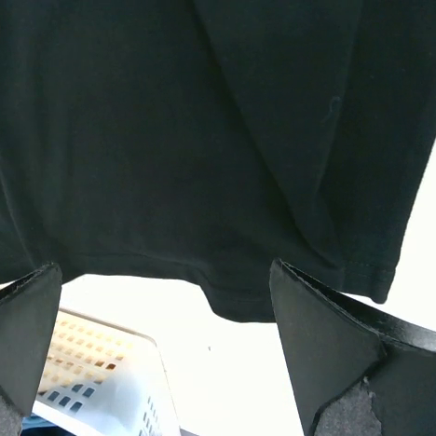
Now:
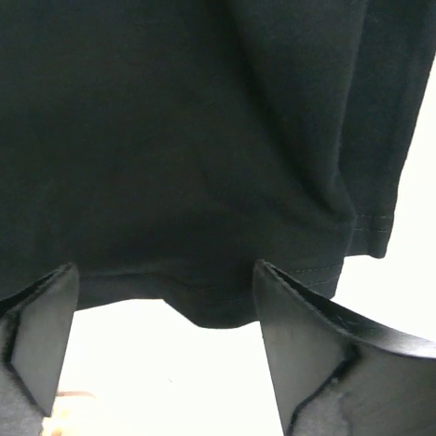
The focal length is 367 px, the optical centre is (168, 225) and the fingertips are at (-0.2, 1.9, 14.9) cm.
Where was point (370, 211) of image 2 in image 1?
[373, 262]
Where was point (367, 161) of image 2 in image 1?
[371, 223]
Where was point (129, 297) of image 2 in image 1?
[181, 278]
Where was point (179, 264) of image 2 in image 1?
[207, 266]
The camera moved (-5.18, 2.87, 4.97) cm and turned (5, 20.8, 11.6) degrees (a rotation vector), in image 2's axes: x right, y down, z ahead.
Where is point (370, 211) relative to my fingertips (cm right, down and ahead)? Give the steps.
In image 1: (373, 262)
Lens distortion: small
With the camera's turn undone = (373, 262) rotated by (-5, -20.8, -11.6) degrees = (229, 263)
Disparity in x = 229 − 370 = -141 px
Pixels from centre = 229 − 168 = 61 px
Depth = (focal length × move right − pixels from centre × move ahead) / disparity = (367 × (-5.18) − 61 × 4.97) / (-141) = (-1901.06 − 303.17) / (-141) = -2204.23 / (-141) = 15.6 cm
Right of the camera = (x − centre x) × depth / focal length = (370 − 168) × 15.6 / 367 = 8.6 cm
Down from the camera = (y − centre y) × depth / focal length = (211 − 225) × 15.6 / 367 = -0.6 cm
From the fingertips = (right, down, depth) − fingertips = (8.6, -0.6, 15.6) − (-0.2, 1.9, 14.9) = (8.8, -2.5, 0.7) cm
If I closed now, would that point be between the fingertips? no
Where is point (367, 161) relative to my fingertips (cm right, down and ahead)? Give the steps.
In image 1: (371, 223)
Lens distortion: small
With the camera's turn undone = (371, 223) rotated by (-5, -20.8, -11.6) degrees = (220, 230)
Disparity in x = 220 − 367 = -147 px
Pixels from centre = 220 − 168 = 52 px
Depth = (focal length × move right − pixels from centre × move ahead) / disparity = (367 × (-5.18) − 52 × 4.97) / (-147) = (-1901.06 − 258.44) / (-147) = -2159.5 / (-147) = 14.7 cm
Right of the camera = (x − centre x) × depth / focal length = (367 − 168) × 14.7 / 367 = 8.0 cm
Down from the camera = (y − centre y) × depth / focal length = (161 − 225) × 14.7 / 367 = -2.6 cm
From the fingertips = (right, down, depth) − fingertips = (8.0, -2.6, 14.7) − (-0.2, 1.9, 14.9) = (8.2, -4.5, -0.2) cm
If I closed now, would that point be between the fingertips? no
